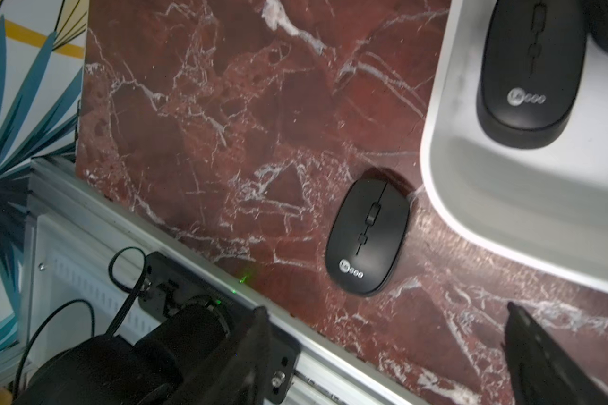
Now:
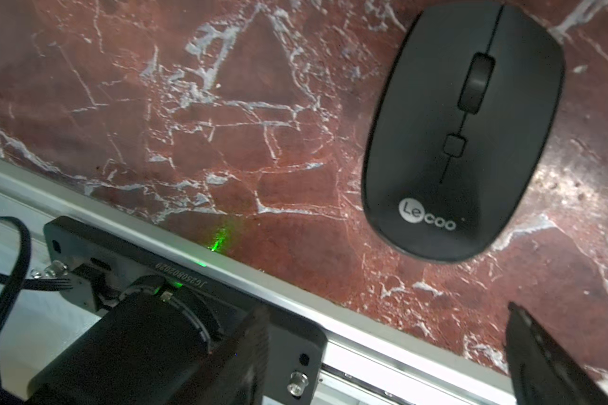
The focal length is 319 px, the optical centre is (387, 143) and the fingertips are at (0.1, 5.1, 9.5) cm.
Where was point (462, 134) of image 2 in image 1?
[366, 234]
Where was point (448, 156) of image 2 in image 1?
[359, 243]
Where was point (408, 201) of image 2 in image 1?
[343, 261]
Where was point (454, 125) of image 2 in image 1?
[363, 230]
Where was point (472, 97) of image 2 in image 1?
[370, 219]
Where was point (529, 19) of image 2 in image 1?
[399, 189]
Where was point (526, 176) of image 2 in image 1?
[393, 256]
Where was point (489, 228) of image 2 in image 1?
[379, 278]
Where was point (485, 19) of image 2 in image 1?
[379, 188]
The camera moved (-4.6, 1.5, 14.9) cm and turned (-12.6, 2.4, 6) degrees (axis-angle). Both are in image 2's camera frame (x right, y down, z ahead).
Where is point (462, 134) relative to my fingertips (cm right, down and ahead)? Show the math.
Match in image 1: (366, 234)
Lens distortion: small
Corrected for the turn = (366, 234) rotated by (12.6, -2.4, -6) degrees = (359, 164)
Shift in x = 359 - 462 = -103 px
Pixels from centre = 359 - 387 = -28 px
Depth = (focal length × move right - pixels from centre × move ahead) / shift = (319 × (-4.6) - (-28) × 14.9) / (-103) = (-1467.4 - (-417.2)) / (-103) = -1050.2 / (-103) = 10.2 cm
Right of the camera = (x - centre x) × depth / focal length = (462 - 387) × 10.2 / 319 = 2.4 cm
Down from the camera = (y - centre y) × depth / focal length = (134 - 143) × 10.2 / 319 = -0.3 cm
Offset = (right, down, depth) - fingertips = (2.4, -0.3, 10.2) - (0.1, 5.1, 9.5) = (2.3, -5.4, 0.7) cm
Between the fingers? no
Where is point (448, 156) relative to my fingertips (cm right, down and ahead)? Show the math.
Match in image 1: (359, 243)
Lens distortion: small
Corrected for the turn = (359, 243) rotated by (12.6, -2.4, -6) degrees = (354, 173)
Shift in x = 354 - 448 = -94 px
Pixels from centre = 354 - 387 = -33 px
Depth = (focal length × move right - pixels from centre × move ahead) / shift = (319 × (-4.6) - (-33) × 14.9) / (-94) = (-1467.4 - (-491.7)) / (-94) = -975.7 / (-94) = 10.4 cm
Right of the camera = (x - centre x) × depth / focal length = (448 - 387) × 10.4 / 319 = 2.0 cm
Down from the camera = (y - centre y) × depth / focal length = (156 - 143) × 10.4 / 319 = 0.4 cm
Offset = (right, down, depth) - fingertips = (2.0, 0.4, 10.4) - (0.1, 5.1, 9.5) = (1.9, -4.7, 0.9) cm
Between the fingers? no
